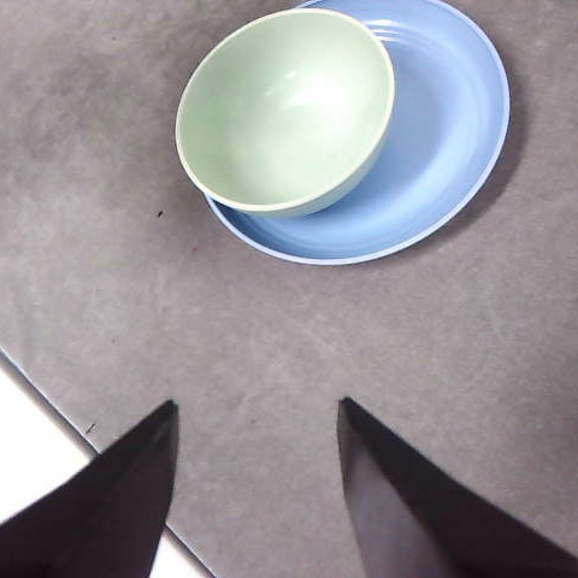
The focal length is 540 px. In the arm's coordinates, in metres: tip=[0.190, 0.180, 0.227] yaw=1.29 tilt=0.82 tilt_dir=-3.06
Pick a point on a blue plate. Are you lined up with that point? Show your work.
Blue plate: at (450, 114)
Spot straight below the gripper: (384, 471)
Error right in the picture ≈ 0.060 m
Error up in the picture ≈ 0.217 m
Picture right, in the arm's axes = (cos(yaw), sin(yaw)) = (cos(1.29), sin(1.29)) = (0.277, 0.961)
Picture up, in the arm's axes = (-sin(yaw), cos(yaw)) = (-0.961, 0.277)
Move = error right × picture right + error up × picture up = 0.060 × (0.277, 0.961) + 0.217 × (-0.961, 0.277) = (-0.192, 0.118) m
New position = tip + move = (0.190, 0.180) + (-0.192, 0.118) = (-0.002, 0.298) m
Distance to move = √((-0.192)² + 0.118²) = 0.225 m
Lined up (within 0.02 m)? 0.225 ≥ 0.02, so no
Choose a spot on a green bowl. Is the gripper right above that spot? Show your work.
Green bowl: at (284, 113)
Spot straight below the gripper: (384, 471)
Error right in the picture ≈ -0.048 m
Error up in the picture ≈ 0.237 m
Picture right, in the arm's axes = (cos(yaw), sin(yaw)) = (cos(1.29), sin(1.29)) = (0.277, 0.961)
Picture up, in the arm's axes = (-sin(yaw), cos(yaw)) = (-0.961, 0.277)
Move = error right × picture right + error up × picture up = -0.048 × (0.277, 0.961) + 0.237 × (-0.961, 0.277) = (-0.241, 0.020) m
New position = tip + move = (0.190, 0.180) + (-0.241, 0.020) = (-0.051, 0.200) m
Distance to move = √((-0.241)² + 0.020²) = 0.242 m
Lined up (within 0.02 m)? 0.242 ≥ 0.02, so no
